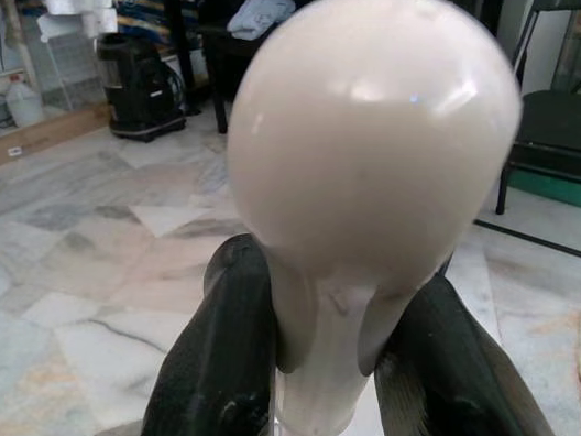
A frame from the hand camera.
Prompt: If you measured straight from the broom handle at pixel (373,167) to the point at (386,334) with a ruler, what would you get?
Response: Around 2.8 centimetres.

Prompt: I want to know how far the point at (500,259) is from the point at (281,36).
Response: It comes to 123.3 centimetres.

Prompt: Depth of the broom handle at pixel (373,167) from the viewer?
Response: That's 6.0 centimetres.

Prompt: Not the pixel distance, the real one: how far is the point at (322,380) from the point at (374,186)?
Response: Approximately 4.1 centimetres.

Prompt: Please determine how far apart the point at (351,328) and the point at (507,266) are.
Response: Around 120.3 centimetres, point to point.

Prompt: More than 11 centimetres between the camera and the point at (281,36)?
Response: Nope.

Prompt: Pick the nearer of the point at (500,259) and the point at (374,186).
Response: The point at (374,186) is closer.

